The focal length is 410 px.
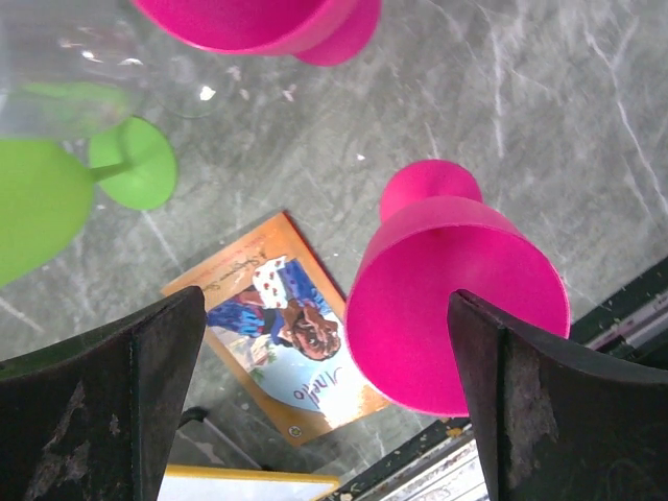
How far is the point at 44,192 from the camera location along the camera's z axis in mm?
202

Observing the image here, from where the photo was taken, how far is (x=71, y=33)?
0.149 metres

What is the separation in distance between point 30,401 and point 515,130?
29.0 cm

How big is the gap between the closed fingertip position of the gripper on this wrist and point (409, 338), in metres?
0.059

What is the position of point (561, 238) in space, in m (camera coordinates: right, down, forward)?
(0.161, -0.007, 0.300)

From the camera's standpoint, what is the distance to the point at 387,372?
0.569 feet

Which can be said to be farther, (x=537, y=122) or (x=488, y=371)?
(x=537, y=122)

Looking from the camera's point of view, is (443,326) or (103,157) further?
(103,157)

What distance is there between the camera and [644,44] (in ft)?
0.821

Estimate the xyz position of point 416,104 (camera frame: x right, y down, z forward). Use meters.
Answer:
(0.052, -0.098, 0.281)

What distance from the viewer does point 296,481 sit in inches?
13.47

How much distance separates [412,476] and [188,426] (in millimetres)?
229

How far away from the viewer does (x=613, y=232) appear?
0.961ft

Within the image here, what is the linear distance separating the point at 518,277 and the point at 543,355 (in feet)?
0.318

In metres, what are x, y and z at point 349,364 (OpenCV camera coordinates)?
(0.006, 0.102, 0.357)

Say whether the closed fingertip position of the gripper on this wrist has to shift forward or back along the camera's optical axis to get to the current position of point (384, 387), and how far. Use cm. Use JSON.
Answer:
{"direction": "forward", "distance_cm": 1.9}

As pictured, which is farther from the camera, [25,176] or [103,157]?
[103,157]

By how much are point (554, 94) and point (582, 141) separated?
1.48 inches

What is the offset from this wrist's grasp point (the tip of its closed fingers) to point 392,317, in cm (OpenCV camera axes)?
(2.7, 1.6, 4.2)

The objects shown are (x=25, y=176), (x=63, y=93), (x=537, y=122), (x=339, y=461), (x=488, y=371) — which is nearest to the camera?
(x=488, y=371)

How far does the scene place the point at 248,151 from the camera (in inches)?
12.15

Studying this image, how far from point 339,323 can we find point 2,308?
0.336 metres

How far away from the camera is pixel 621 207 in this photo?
11.25 inches

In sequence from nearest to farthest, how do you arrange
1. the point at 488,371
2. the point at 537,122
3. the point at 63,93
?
the point at 488,371
the point at 63,93
the point at 537,122

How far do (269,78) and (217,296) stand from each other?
0.179 m

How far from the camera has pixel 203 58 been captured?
0.949 feet

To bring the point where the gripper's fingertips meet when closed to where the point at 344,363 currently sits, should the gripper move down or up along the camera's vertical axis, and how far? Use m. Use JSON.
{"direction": "down", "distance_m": 0.084}
